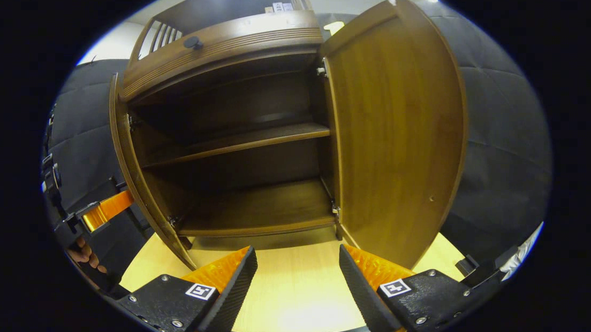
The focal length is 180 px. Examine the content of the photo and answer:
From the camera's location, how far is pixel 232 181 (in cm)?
38.6

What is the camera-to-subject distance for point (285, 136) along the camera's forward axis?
0.196m

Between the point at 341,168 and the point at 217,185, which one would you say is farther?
the point at 217,185

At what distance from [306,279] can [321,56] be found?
0.320 meters

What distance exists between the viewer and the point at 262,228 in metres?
0.241

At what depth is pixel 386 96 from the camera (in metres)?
0.083

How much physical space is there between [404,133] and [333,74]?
0.107 m

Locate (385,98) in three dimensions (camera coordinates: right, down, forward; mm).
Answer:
(53, -46, 84)

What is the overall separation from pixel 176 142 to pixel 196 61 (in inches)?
8.35

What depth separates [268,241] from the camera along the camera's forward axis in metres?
0.276

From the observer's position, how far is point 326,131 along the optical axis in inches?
7.57

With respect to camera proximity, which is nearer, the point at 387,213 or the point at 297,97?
the point at 387,213

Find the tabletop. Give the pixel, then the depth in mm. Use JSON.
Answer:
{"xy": [283, 291], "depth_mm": 172}

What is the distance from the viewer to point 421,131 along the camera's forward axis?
0.211 ft

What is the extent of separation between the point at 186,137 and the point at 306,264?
0.364 meters

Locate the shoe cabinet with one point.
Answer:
(230, 136)

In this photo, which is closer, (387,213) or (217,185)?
(387,213)

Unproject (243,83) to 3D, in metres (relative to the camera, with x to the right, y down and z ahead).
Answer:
(-0.103, -0.189, 0.295)

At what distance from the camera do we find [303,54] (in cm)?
16.3
